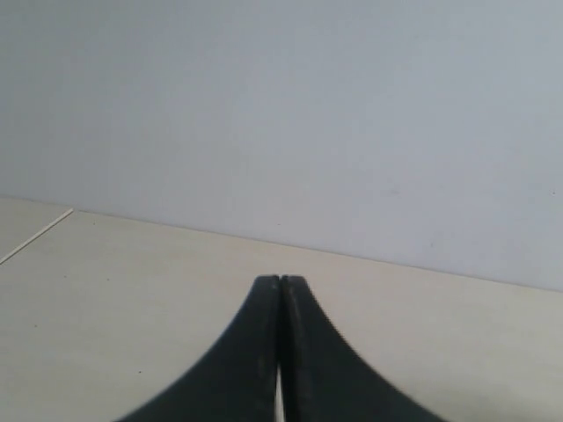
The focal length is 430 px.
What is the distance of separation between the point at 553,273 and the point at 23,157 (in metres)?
0.892

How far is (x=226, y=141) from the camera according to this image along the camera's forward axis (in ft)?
2.229

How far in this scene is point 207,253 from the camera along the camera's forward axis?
0.672 meters

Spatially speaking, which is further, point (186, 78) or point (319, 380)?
point (186, 78)

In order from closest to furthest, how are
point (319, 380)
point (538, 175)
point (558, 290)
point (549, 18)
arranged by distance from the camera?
point (319, 380), point (549, 18), point (538, 175), point (558, 290)

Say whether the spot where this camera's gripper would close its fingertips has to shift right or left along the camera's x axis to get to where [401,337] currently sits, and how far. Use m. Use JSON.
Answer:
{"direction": "right", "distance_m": 0.151}

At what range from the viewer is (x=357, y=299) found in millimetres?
612

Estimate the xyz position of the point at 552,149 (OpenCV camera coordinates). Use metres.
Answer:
(0.394, -0.062, 0.633)

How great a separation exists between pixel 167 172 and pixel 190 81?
15.7 centimetres

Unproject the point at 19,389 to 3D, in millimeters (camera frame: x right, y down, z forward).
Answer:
(-237, 180, 398)

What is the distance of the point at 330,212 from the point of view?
0.709 m

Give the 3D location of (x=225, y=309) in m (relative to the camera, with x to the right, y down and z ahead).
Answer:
(-0.069, 0.149, 0.549)

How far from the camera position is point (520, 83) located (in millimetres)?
602

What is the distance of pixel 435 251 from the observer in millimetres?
717

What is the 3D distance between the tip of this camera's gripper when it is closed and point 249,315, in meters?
0.029

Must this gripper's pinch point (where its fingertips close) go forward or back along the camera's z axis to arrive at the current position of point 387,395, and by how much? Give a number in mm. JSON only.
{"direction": "back", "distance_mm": 54}

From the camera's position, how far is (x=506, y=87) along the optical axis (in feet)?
1.988

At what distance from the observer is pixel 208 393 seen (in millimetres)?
65

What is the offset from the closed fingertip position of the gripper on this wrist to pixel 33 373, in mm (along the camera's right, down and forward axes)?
(-237, 142, 298)

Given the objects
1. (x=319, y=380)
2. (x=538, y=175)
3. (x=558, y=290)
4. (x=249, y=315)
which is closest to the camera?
(x=319, y=380)

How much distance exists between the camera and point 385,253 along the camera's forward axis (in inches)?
28.70

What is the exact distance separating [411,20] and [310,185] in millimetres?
277

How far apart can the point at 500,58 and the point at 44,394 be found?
65.7 cm

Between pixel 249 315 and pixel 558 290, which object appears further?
pixel 558 290

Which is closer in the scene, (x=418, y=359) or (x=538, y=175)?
(x=418, y=359)

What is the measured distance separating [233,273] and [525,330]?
0.411 m

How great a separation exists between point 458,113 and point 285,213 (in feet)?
0.993
